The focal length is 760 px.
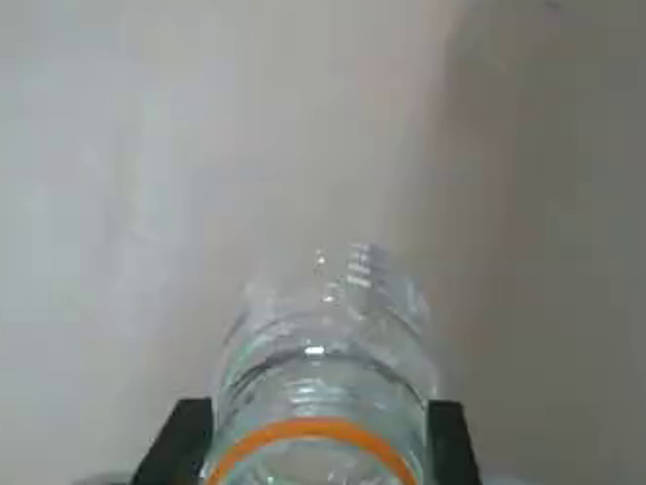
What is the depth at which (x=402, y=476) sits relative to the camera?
139 mm

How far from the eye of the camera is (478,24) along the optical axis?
33.4 centimetres

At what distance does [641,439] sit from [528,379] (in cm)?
6.8

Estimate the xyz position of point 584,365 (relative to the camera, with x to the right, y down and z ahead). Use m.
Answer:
(0.132, 0.062, 0.377)

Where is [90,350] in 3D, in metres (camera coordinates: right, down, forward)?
(-0.119, 0.055, 0.398)

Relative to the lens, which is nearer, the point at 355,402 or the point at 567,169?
the point at 355,402

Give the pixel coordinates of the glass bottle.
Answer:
(326, 357)

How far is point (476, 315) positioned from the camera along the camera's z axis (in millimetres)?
374

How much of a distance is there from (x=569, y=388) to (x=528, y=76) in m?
0.16

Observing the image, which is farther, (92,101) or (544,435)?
(544,435)

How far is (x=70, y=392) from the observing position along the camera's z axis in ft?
1.33

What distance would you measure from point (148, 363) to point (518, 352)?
18.9 cm

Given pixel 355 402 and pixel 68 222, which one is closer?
pixel 355 402

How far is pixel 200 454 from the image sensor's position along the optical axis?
13.9 cm

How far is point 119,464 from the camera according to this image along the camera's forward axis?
0.41 meters

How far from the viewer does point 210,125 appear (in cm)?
35.9

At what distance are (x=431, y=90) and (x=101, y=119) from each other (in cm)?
15.8

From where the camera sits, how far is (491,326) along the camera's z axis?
1.232 feet
